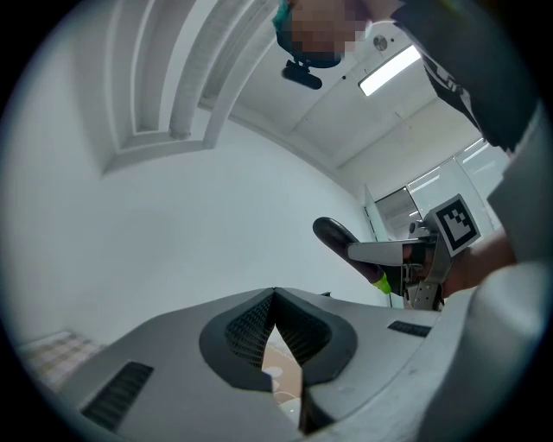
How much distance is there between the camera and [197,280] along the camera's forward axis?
1.508 feet

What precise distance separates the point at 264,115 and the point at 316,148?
3.816 feet

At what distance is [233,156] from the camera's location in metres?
0.826

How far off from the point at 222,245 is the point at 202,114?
1.087 m

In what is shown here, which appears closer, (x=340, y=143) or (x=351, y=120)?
(x=351, y=120)

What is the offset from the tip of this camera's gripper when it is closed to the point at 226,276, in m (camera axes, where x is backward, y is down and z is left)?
(-0.424, 0.196, 0.231)

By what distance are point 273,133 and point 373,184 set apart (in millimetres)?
2053

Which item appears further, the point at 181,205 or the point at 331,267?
the point at 331,267

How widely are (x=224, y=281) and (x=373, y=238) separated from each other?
224.0 cm

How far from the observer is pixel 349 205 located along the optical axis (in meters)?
1.724

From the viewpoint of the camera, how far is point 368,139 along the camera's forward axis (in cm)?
201.7

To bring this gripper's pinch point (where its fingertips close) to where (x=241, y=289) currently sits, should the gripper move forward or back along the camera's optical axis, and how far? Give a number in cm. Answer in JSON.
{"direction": "forward", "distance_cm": 43.6}

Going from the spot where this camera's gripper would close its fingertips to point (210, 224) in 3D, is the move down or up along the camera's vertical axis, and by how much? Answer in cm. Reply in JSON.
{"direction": "up", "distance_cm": 3.8}

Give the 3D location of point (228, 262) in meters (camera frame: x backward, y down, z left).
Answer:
(-0.564, 0.190, 0.223)

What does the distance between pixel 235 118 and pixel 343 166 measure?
237.0 centimetres

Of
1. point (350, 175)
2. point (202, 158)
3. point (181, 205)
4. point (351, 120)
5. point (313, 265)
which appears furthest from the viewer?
point (350, 175)

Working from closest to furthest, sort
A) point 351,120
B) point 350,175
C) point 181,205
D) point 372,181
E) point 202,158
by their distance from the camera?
1. point 181,205
2. point 202,158
3. point 351,120
4. point 372,181
5. point 350,175

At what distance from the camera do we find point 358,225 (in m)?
1.635

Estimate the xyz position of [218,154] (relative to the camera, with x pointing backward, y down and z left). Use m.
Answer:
(-0.756, -0.432, 0.384)

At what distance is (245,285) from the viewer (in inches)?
22.27

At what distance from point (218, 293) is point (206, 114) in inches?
51.47

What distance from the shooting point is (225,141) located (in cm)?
84.3

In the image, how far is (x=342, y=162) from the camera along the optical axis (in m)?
2.547

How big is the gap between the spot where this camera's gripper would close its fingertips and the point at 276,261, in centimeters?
62.8

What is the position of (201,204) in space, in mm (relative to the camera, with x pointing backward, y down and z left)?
(-590, -83, 371)

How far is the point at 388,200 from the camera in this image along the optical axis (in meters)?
2.120
